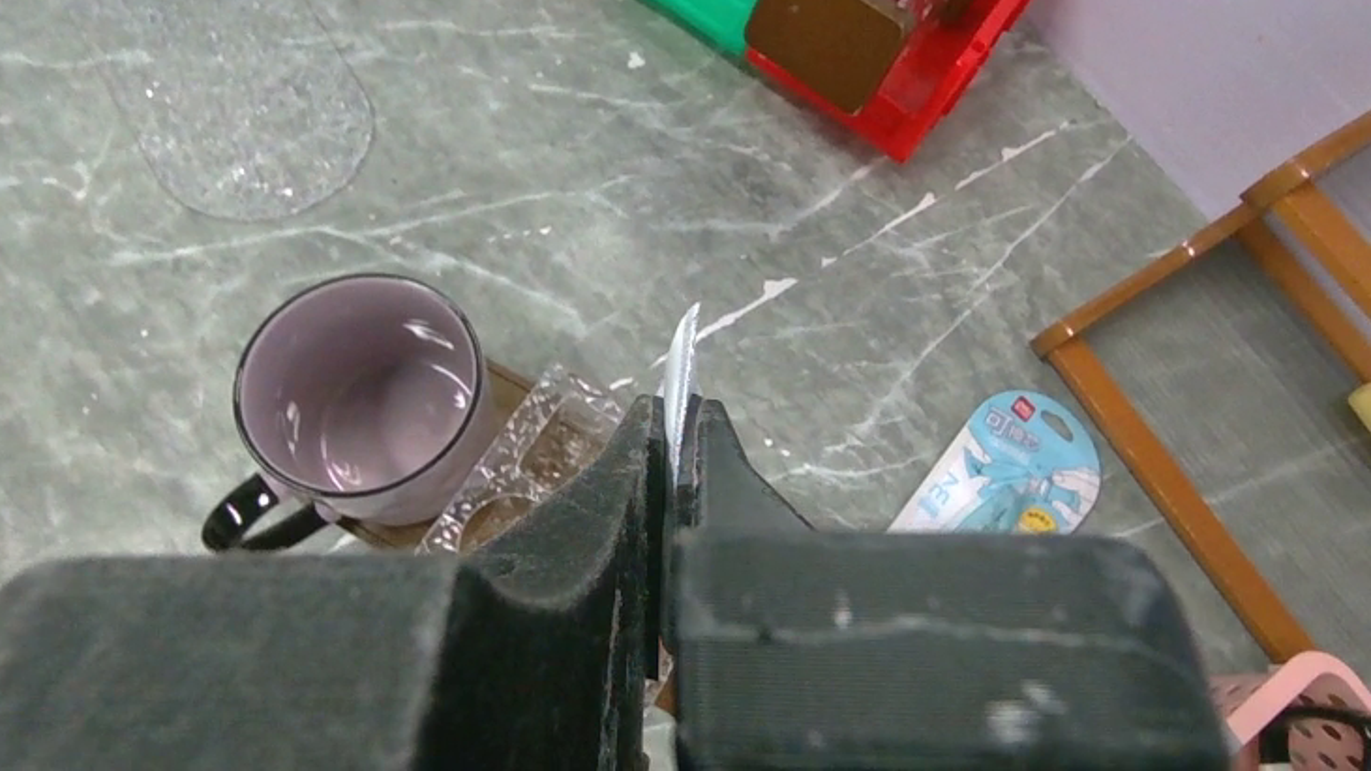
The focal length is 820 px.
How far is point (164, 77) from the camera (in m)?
0.469
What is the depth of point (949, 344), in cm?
47.3
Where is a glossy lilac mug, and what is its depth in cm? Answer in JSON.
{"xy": [364, 413], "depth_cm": 37.6}
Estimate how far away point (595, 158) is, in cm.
48.9
